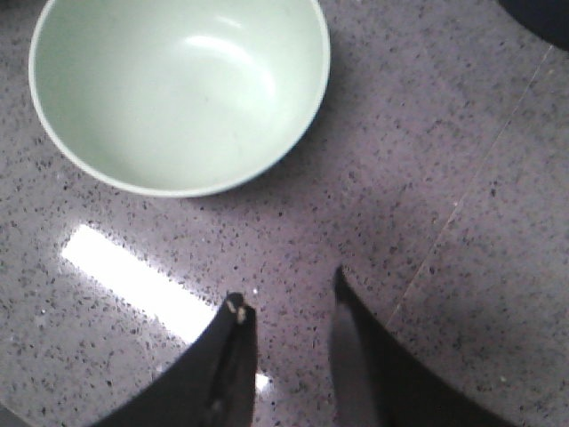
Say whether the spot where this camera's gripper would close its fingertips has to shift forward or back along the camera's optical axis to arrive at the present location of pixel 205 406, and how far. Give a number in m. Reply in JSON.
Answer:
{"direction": "back", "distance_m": 0.050}

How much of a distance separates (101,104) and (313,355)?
17.0 centimetres

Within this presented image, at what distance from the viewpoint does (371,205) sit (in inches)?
9.38

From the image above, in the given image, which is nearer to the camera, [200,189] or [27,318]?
[200,189]

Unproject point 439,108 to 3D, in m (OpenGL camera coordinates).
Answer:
(0.089, 0.054, -0.249)

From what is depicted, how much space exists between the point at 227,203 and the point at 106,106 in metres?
0.081

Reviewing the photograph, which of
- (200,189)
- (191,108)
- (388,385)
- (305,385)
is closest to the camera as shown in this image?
(388,385)

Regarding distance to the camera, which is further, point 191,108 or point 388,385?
point 191,108

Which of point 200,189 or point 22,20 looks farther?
point 22,20

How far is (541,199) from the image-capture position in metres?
0.238

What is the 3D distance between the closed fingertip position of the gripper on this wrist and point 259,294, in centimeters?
11.5

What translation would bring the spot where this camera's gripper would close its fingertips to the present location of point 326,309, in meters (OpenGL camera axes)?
(0.020, -0.023, -0.111)

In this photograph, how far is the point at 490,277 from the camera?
230 millimetres

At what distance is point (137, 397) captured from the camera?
0.070 meters

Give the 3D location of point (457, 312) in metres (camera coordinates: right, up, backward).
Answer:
(0.091, -0.056, -0.227)

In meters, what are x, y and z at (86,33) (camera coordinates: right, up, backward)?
(-0.097, 0.084, -0.219)

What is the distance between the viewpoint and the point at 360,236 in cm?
23.5

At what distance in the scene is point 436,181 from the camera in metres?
0.241

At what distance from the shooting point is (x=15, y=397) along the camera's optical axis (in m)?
0.220

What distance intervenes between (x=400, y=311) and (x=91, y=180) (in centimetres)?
18.1

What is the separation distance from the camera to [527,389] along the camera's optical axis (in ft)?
0.721

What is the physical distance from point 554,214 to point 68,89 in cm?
25.7

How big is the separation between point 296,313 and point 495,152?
0.141m

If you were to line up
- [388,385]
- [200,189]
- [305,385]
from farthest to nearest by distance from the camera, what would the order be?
1. [305,385]
2. [200,189]
3. [388,385]

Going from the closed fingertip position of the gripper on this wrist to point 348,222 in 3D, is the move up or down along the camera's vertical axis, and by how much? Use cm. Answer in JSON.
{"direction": "up", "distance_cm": 2.1}

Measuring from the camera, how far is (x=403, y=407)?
0.064m
